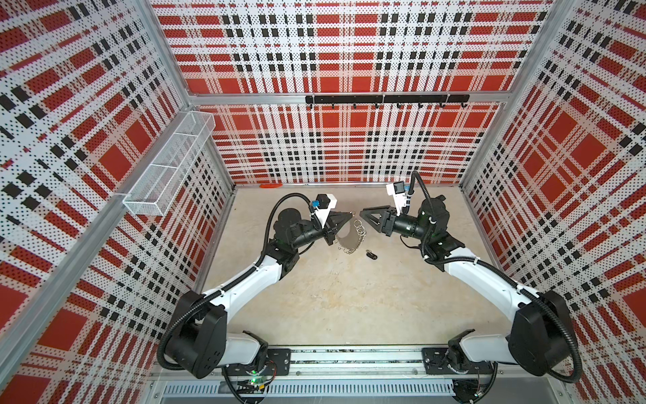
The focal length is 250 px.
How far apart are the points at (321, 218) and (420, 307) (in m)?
0.497
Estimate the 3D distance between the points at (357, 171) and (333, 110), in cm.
36.2
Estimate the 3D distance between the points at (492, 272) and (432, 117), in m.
0.722
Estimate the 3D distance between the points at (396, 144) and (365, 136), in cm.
14.9
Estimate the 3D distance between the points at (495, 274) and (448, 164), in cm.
81.8
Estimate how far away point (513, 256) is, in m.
0.939
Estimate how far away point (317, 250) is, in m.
1.012
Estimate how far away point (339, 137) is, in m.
1.095
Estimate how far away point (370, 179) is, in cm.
129.7
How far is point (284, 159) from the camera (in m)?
1.192
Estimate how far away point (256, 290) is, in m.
0.538
